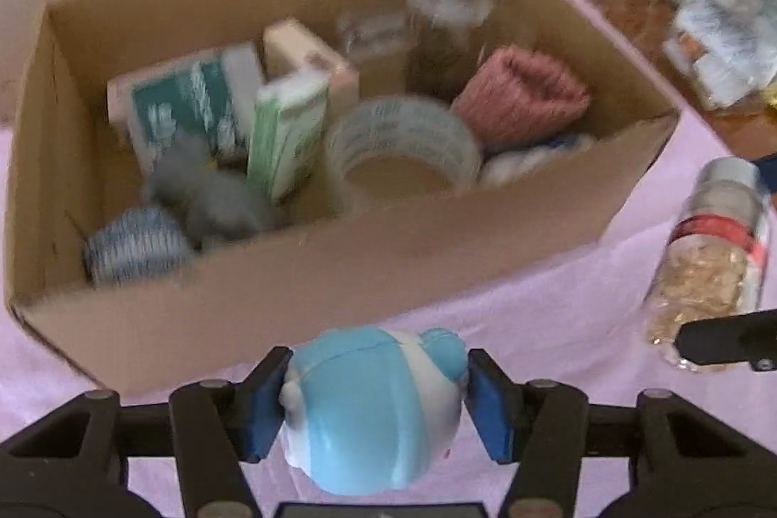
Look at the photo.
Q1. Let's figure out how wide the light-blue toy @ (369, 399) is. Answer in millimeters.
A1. 42

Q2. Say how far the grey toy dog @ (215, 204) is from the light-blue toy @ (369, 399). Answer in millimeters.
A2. 154

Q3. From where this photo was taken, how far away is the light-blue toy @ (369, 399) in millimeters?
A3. 114

